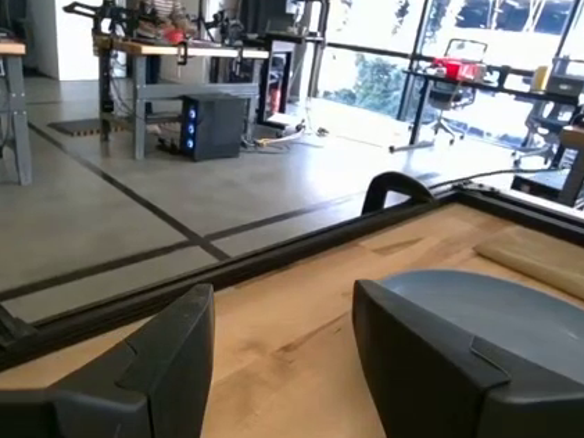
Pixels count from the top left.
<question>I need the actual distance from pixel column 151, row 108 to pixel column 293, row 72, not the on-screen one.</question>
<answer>160 cm or so.</answer>
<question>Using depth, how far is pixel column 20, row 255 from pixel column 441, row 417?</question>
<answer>Roughly 215 cm.</answer>
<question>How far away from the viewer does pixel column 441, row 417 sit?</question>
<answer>It's 7 cm away.</answer>
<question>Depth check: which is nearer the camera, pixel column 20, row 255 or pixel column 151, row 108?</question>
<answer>Pixel column 20, row 255 is nearer.</answer>
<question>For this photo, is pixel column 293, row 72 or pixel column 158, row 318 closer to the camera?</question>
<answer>Closer: pixel column 158, row 318</answer>
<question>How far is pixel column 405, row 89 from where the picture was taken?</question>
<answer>463 cm from the camera.</answer>
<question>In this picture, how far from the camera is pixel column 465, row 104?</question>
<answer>428 cm from the camera.</answer>
